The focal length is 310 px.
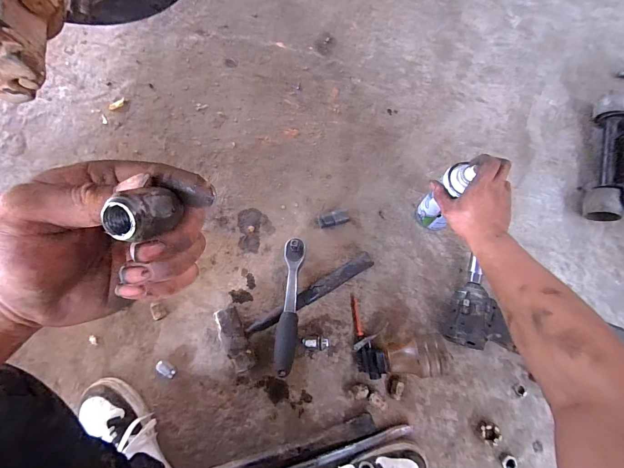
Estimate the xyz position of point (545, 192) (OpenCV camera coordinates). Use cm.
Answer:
(49.6, -8.8, 66.6)

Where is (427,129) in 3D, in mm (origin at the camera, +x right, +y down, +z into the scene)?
(248, -226, 675)

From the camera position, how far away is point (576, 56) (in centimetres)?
73.9

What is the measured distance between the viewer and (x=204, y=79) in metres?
0.68

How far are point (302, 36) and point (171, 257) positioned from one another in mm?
715

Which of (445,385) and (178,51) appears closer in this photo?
(445,385)

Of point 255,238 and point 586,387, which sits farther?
point 255,238

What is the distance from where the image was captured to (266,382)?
56.8cm

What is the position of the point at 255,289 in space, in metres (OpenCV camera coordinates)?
(-0.107, 0.106, 0.599)

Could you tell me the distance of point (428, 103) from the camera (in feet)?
2.28

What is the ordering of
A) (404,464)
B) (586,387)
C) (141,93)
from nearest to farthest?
(586,387) < (404,464) < (141,93)

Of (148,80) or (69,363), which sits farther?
(148,80)

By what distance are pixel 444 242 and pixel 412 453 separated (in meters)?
0.38

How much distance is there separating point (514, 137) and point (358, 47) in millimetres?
397

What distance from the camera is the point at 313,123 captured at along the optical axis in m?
0.67

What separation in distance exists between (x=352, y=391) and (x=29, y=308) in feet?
1.68

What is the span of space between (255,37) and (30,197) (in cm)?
70.2

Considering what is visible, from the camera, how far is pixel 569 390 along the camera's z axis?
27.9 cm

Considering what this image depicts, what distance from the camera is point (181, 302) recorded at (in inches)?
23.17

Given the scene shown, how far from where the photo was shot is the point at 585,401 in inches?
10.36

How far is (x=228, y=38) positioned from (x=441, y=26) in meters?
0.49

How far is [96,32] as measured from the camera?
690 millimetres

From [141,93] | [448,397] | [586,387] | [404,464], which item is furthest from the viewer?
[141,93]
